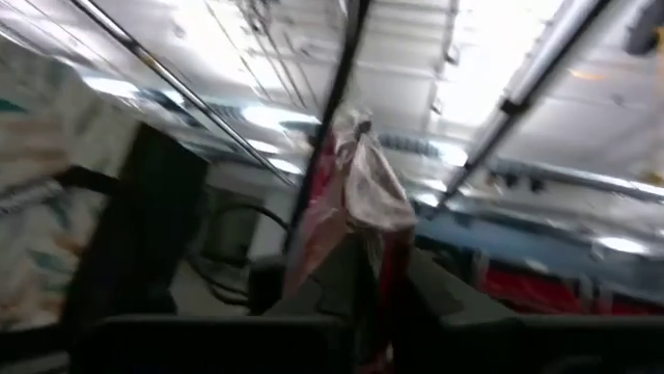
Prompt: Tell me how far into the scene the spot at (122,278) sits, measured from the camera.
Response: 2.39 m

Prompt: Depth estimate for the spot at (600,113), please.
Response: 2.54 m

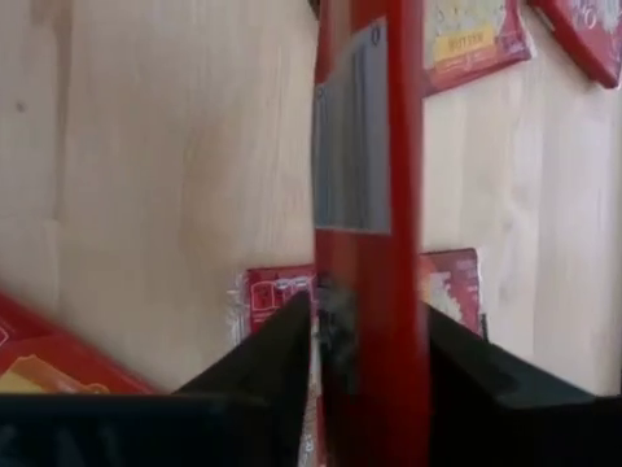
Prompt: Tell me how far into the scene the spot at (299,318) sits, measured from the camera.
Response: 0.09 m

Prompt: Depth estimate for the spot at (123,417), please.
Response: 0.04 m

